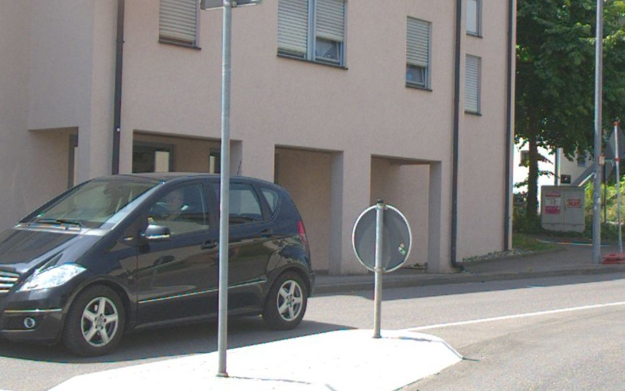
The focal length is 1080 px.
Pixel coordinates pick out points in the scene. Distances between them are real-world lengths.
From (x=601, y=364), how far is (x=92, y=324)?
14.8ft

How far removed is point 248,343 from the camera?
410 inches

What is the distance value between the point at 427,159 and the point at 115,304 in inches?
528

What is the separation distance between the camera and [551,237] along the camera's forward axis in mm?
34090

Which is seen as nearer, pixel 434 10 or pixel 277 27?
pixel 277 27

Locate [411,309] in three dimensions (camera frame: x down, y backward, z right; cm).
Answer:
(138, -1367, 127)

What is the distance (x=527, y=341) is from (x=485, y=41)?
55.0 ft

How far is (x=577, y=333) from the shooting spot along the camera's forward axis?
11.5 meters

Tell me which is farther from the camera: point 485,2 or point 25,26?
point 485,2

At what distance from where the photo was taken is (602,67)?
97.1 feet

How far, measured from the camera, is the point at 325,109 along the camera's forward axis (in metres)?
19.9

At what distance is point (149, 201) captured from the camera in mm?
10044

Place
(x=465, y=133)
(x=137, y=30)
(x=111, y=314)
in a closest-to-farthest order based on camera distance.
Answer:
(x=111, y=314) < (x=137, y=30) < (x=465, y=133)

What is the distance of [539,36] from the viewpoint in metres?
30.2

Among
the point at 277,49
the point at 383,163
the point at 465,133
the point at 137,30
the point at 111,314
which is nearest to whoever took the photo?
the point at 111,314

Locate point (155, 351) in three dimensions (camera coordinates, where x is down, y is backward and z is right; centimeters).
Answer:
(134, -977, -142)

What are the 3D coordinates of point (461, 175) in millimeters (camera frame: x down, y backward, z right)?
(-422, -22993, 3205)

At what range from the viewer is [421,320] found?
12545mm

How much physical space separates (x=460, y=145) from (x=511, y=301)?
8378mm

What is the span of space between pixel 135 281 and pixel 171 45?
8.13 metres

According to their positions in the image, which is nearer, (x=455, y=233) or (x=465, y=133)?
(x=455, y=233)

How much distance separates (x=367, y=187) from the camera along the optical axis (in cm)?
2079

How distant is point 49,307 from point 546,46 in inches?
870
